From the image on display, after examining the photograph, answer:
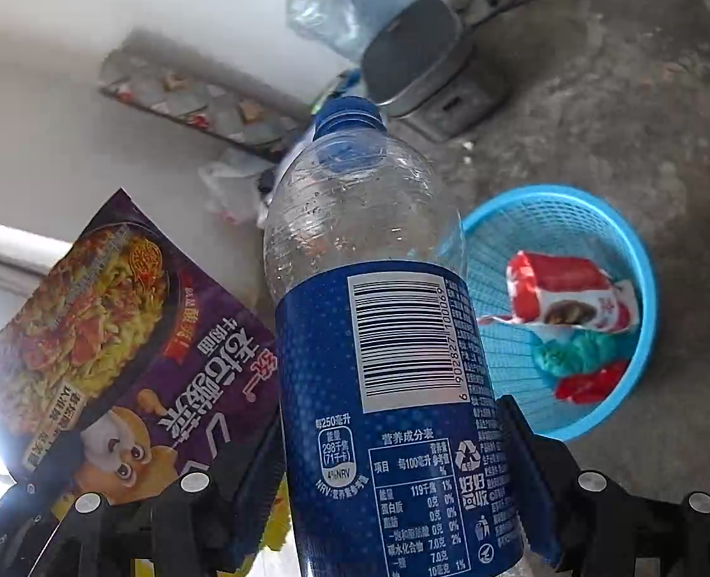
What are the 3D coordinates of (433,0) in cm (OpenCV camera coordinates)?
(13.9, -59.4, 63.0)

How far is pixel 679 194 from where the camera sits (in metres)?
0.397

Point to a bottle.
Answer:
(387, 374)

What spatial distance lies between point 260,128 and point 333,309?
134.9cm

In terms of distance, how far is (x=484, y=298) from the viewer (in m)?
0.516

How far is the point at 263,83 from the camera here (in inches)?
47.66

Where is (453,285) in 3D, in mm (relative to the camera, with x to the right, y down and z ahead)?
(26, -1, 103)

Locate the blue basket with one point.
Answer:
[640,272]

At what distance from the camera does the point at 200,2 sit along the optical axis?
864mm

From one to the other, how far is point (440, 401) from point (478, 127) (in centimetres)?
77.1

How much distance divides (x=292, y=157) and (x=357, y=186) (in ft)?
3.722

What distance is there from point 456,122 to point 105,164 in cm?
115.9

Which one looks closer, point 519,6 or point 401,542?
point 401,542

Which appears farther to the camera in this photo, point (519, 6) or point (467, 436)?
point (519, 6)

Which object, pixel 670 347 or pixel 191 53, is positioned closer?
pixel 670 347

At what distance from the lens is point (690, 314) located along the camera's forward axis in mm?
363

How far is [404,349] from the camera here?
0.292 feet

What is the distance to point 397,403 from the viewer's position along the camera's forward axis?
0.083 m

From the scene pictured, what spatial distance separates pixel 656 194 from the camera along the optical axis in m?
0.426
